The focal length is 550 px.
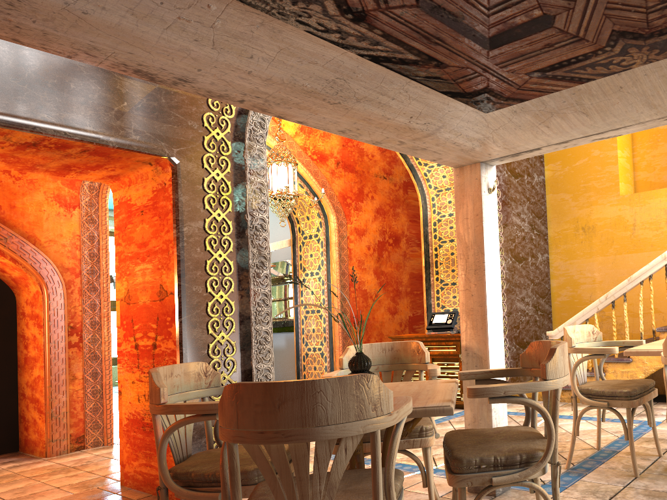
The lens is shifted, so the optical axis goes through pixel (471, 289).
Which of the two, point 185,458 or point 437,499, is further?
point 437,499

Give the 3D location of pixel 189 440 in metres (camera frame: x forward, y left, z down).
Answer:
(3.12, 1.55, 0.85)

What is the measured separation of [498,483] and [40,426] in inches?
246

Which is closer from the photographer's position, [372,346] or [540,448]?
[540,448]

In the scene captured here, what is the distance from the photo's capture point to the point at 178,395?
3.14m

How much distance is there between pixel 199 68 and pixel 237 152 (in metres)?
2.69

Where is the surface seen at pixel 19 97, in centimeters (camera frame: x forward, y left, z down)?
(361, 293, -125)

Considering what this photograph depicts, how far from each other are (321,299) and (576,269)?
4520 millimetres

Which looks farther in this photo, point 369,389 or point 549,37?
point 549,37

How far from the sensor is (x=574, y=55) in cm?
265

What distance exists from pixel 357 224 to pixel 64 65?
6575mm

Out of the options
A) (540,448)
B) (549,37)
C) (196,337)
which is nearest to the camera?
(549,37)

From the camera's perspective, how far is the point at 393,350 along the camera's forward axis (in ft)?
13.5

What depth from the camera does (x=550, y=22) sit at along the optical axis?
2327mm

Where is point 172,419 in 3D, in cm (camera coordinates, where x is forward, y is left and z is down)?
(305, 161, 71)

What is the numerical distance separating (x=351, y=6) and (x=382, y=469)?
6.39ft

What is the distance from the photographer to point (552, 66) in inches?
109

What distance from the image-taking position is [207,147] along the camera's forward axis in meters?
4.62

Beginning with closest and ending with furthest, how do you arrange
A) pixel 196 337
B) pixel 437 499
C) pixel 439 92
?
pixel 439 92, pixel 437 499, pixel 196 337

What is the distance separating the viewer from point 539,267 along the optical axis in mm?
9313

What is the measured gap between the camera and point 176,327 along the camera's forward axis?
4.39 metres

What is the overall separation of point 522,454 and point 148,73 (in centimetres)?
242

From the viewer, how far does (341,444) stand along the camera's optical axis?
6.51 feet
